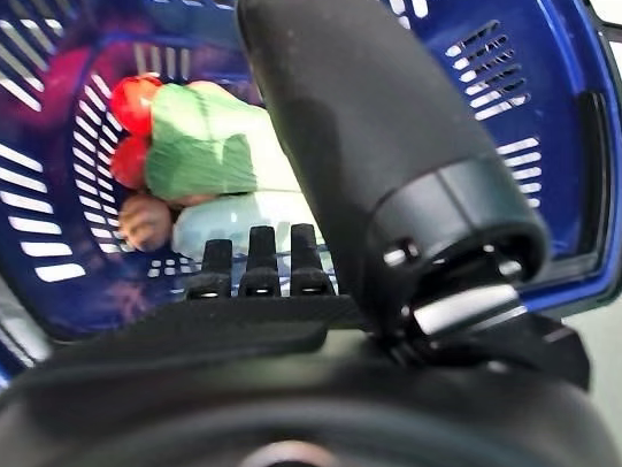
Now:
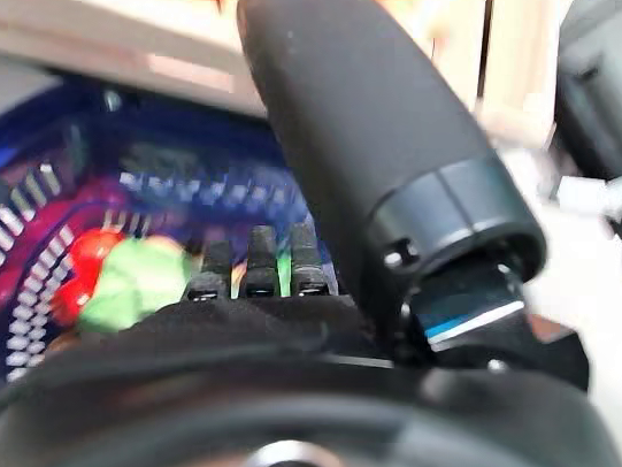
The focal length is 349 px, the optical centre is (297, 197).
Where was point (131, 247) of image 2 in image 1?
[176, 93]
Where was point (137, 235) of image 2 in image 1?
[178, 76]
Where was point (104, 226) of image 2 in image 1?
[138, 69]
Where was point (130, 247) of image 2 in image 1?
[175, 93]
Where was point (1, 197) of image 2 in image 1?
out of view
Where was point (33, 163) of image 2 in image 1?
out of view
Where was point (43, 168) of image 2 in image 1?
out of view
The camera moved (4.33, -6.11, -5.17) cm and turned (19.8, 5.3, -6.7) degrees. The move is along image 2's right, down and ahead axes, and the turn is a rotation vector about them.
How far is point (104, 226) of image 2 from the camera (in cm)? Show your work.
Match in image 1: (138, 69)
Lens distortion: small
Without the rotation = (138, 69) rotated by (-19.8, -5.3, 6.7) degrees = (119, 173)
Parallax in y = 173 − 226 = -53 px
Pixels from centre = 173 − 197 = -24 px
Depth = (focal length × move down − pixels from centre × move ahead) / parallax = (349 × (-6.11) − (-24) × (-5.17)) / (-53) = (-2132.39 − 124.08) / (-53) = -2256.47 / (-53) = 42.6 cm
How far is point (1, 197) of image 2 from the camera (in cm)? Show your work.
Match in image 1: out of view, so can't triangulate
Depth ≈ 26.3 cm
